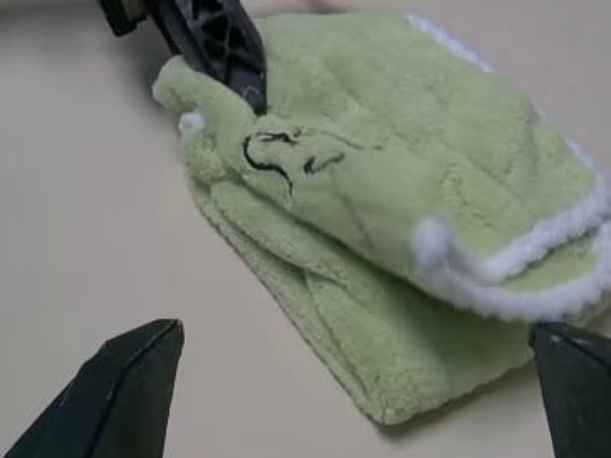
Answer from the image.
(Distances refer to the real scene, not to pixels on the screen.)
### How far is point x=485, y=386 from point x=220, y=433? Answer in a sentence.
The direct distance between point x=485, y=386 and point x=220, y=433 works out to 8.3 centimeters.

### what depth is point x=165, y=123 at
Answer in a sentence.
Point x=165, y=123 has a depth from the camera of 27.8 centimeters.

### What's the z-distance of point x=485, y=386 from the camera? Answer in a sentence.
Point x=485, y=386 sits 20.3 centimeters from the camera.

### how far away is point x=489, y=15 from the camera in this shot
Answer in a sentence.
Looking through the camera, point x=489, y=15 is about 37.1 centimeters away.

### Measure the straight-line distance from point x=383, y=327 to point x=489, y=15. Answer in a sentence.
Between point x=383, y=327 and point x=489, y=15, the distance is 23.4 centimeters.

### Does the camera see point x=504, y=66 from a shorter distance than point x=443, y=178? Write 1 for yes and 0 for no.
0

